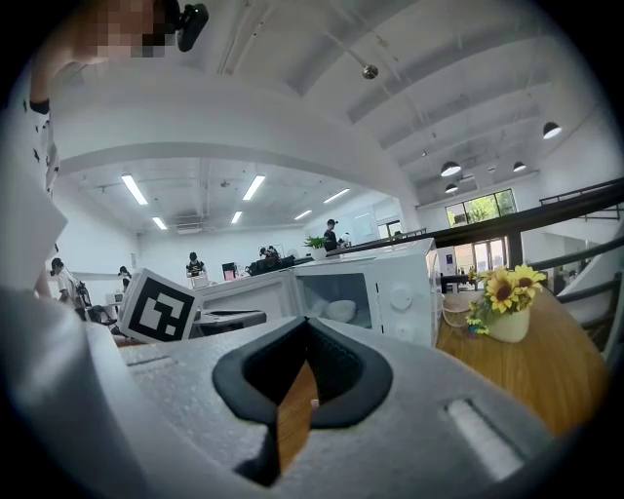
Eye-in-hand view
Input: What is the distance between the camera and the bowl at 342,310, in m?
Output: I'd say 0.4 m.
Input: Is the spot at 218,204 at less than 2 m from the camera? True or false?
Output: False.
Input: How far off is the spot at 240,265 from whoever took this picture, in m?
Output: It's roughly 5.3 m from the lens.
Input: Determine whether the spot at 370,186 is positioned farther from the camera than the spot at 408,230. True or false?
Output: False.
